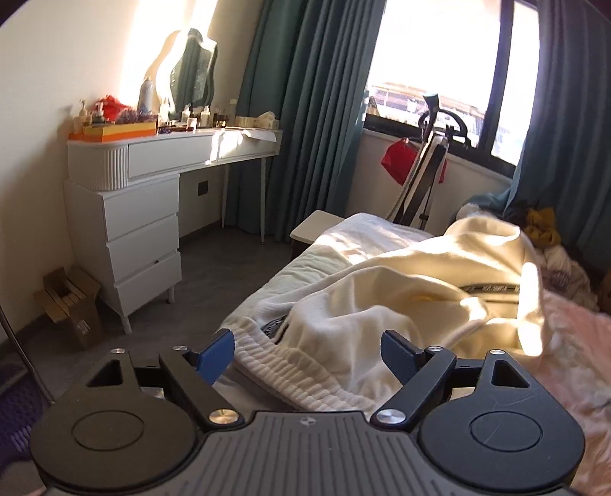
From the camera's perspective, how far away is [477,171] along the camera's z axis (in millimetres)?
1569

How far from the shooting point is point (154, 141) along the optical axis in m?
0.905

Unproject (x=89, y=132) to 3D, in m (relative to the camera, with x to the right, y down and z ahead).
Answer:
(-0.806, -0.499, 0.758)

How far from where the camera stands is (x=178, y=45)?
110.7 centimetres

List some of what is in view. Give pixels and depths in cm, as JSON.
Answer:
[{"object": "garment steamer stand", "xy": [428, 164], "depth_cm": 95.0}, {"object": "cardboard box", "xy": [69, 301], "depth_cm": 92.1}]

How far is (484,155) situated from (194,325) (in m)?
2.033

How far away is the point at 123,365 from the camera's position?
7.5 cm

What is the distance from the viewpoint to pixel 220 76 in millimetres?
1574

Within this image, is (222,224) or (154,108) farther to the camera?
(222,224)

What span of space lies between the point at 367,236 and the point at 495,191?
4.812 ft

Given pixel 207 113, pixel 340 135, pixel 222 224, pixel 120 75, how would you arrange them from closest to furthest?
pixel 120 75 < pixel 207 113 < pixel 340 135 < pixel 222 224

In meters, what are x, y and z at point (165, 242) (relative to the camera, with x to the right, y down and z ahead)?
(-0.632, -0.112, 1.190)

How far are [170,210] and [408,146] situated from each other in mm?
1308

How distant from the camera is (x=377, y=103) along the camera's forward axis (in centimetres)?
174.3

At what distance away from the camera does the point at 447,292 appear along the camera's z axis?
375 mm

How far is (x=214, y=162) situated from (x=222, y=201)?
0.881m

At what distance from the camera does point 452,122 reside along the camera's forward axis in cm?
121.7

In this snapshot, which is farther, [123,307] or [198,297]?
[198,297]
